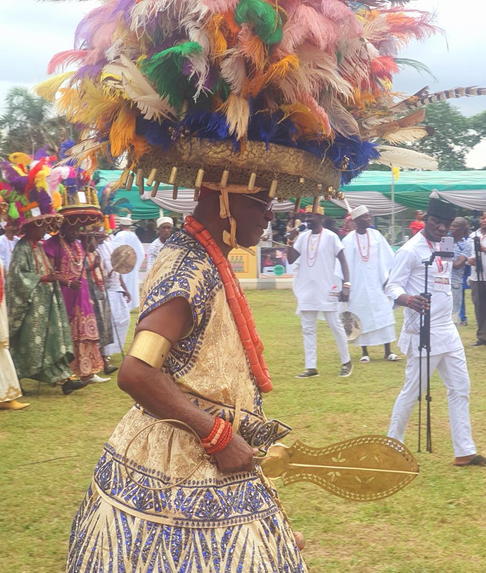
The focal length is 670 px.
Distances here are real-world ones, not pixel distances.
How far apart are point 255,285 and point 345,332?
1046cm

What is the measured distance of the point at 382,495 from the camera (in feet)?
8.25

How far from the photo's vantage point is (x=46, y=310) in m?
8.08

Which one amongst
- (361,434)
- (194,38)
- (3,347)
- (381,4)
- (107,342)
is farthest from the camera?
(107,342)

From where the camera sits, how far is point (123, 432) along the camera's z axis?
2.44 metres

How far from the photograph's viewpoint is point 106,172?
16.0m

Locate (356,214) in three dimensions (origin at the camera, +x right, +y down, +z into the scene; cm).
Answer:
(173, -110, 1018)

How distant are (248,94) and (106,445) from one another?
1.38 meters

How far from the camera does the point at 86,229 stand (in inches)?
343

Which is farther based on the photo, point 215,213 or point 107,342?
point 107,342

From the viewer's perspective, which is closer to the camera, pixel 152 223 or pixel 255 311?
pixel 255 311

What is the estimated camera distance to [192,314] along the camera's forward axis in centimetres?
226

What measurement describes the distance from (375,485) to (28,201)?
6.23 meters

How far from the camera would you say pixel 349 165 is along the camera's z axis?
270 cm

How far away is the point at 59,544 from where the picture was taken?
4207 mm

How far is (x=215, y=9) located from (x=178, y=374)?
48.0 inches

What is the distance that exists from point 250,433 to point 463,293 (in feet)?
40.3

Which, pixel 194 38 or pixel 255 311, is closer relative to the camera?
pixel 194 38

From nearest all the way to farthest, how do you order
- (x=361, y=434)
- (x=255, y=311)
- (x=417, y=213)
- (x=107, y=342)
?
1. (x=361, y=434)
2. (x=107, y=342)
3. (x=255, y=311)
4. (x=417, y=213)

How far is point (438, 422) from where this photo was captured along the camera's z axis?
684 cm

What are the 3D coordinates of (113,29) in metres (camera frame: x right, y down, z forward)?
(-0.46, -0.90, 2.36)

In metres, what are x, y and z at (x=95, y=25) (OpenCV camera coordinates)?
(-0.54, -0.95, 2.45)

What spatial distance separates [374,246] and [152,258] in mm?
4152
